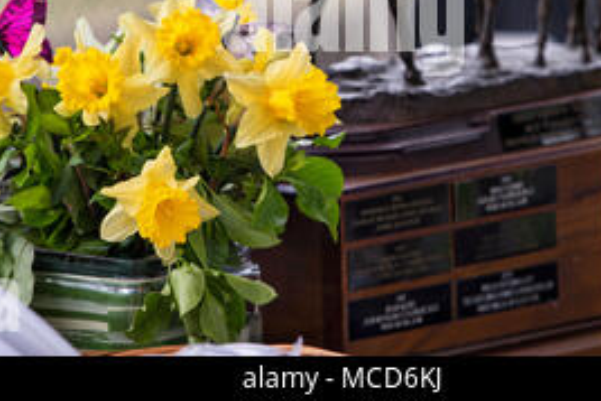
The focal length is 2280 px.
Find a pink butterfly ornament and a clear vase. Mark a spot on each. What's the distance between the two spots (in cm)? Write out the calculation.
Pink butterfly ornament: at (3, 25), depth ≈ 148.7 cm
Clear vase: at (113, 299), depth ≈ 142.9 cm
Offset across the image ≈ 18.9 cm
Depth offset = 148.7 - 142.9 = 5.8 cm
Straight-line distance = √(offset across the image² + depth offset²) = √(18.9² + 5.8²) = 19.8 cm
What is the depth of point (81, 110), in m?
1.419
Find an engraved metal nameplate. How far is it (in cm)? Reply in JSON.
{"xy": [559, 122], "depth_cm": 172.2}
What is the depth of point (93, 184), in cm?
144.0
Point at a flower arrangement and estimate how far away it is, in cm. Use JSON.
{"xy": [137, 153], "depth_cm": 143.1}
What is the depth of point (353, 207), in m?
1.580
